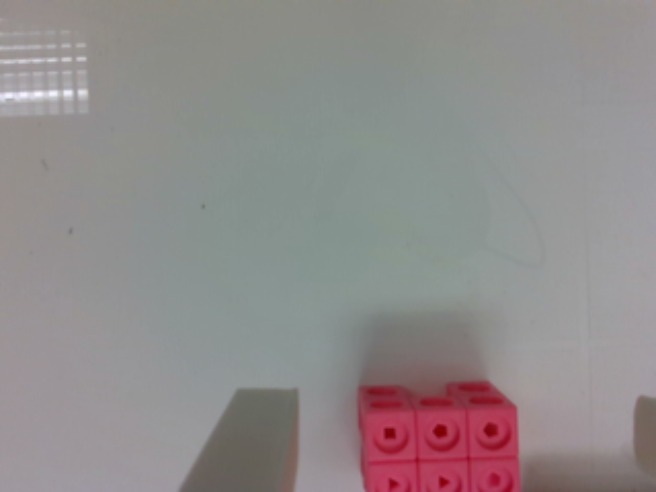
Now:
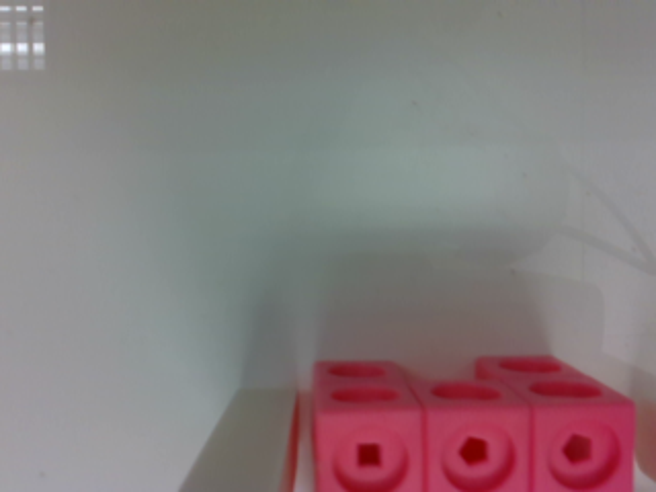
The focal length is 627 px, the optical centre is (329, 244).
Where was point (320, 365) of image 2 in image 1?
[362, 388]
